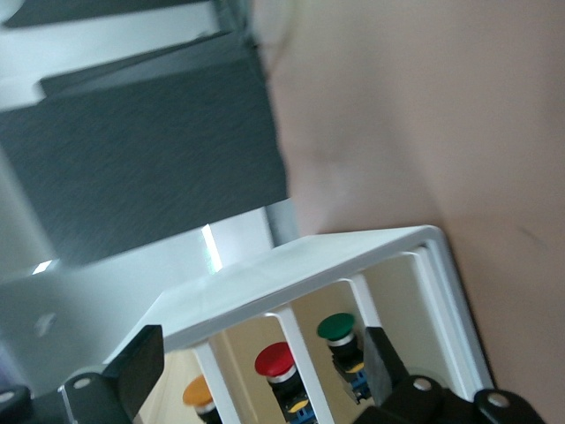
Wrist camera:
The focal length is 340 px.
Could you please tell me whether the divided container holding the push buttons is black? No, it's white.
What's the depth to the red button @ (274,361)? approx. 29.3 centimeters
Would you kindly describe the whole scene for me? A white divided container holds push buttons with orange, red and green caps in its compartments. Dark gripper parts reach in from the bottom edge of the view. A plain pinkish-tan surface fills the right side, while a dark grey panel and pale, shiny surfaces appear on the left.
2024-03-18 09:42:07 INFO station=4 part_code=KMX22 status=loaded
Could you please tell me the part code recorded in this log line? The part code recorded is KMX22.
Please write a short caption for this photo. Colourful push buttons in a divided bin
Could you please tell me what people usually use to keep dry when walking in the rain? An umbrella or a raincoat
